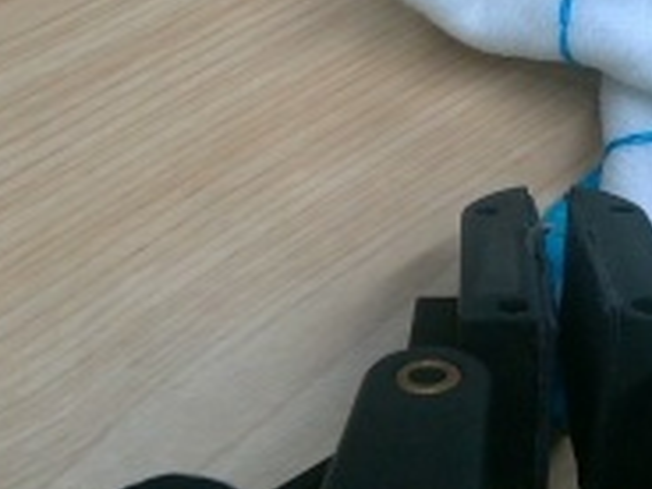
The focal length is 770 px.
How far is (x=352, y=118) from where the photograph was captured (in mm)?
132

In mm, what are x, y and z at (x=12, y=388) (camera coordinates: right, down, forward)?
(-45, 21, 123)

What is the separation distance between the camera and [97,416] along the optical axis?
0.387 feet

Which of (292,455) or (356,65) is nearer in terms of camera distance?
(292,455)

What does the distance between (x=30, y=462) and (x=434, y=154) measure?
0.07m

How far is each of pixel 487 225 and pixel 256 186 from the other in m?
0.05

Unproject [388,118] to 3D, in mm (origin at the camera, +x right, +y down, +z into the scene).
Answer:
(11, -21, 130)

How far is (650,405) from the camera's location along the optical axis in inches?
2.71

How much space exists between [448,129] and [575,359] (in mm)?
57

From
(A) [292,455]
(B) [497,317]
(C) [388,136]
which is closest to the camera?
(B) [497,317]

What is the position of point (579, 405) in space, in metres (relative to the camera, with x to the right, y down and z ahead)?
(0.027, 0.017, 0.079)

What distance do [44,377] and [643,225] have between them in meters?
0.09

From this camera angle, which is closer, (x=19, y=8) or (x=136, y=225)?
(x=136, y=225)

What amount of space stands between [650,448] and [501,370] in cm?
1.7

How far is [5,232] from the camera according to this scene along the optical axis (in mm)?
136

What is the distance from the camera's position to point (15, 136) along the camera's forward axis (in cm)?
14.5

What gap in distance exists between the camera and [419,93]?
5.17 inches

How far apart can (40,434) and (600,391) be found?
8.2cm

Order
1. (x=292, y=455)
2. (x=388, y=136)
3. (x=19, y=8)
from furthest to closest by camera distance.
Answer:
1. (x=19, y=8)
2. (x=388, y=136)
3. (x=292, y=455)

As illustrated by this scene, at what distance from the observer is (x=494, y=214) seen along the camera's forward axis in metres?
0.09

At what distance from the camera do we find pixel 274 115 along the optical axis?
0.14 m

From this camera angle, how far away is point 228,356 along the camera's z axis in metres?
0.12

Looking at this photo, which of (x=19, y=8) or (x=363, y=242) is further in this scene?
(x=19, y=8)
